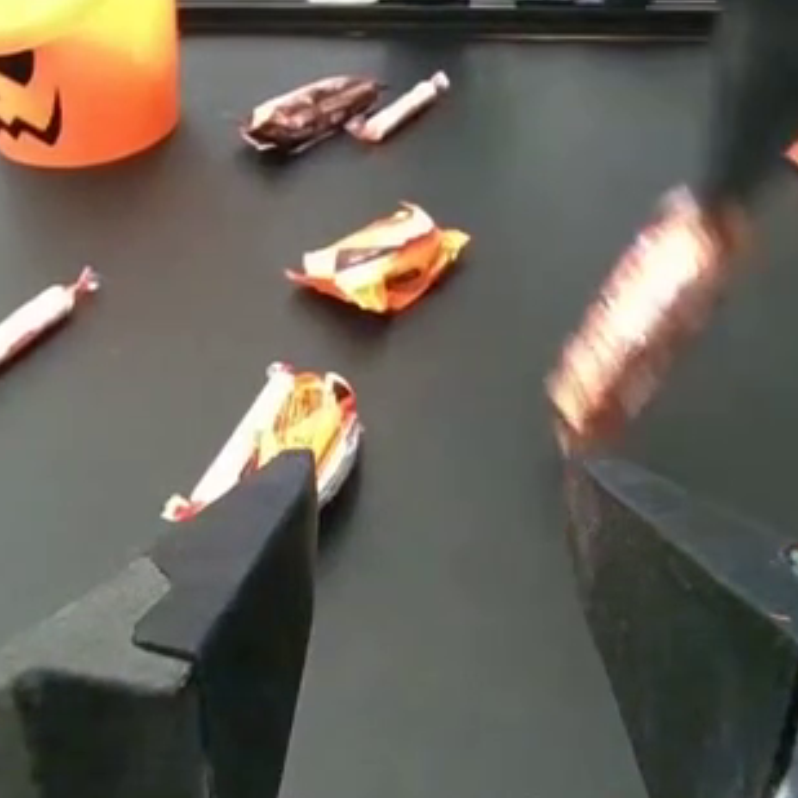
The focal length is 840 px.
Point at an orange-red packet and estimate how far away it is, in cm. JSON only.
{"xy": [383, 267], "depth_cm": 35.3}
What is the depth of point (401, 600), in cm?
25.6
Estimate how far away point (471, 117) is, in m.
0.496
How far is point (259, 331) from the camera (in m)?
0.355
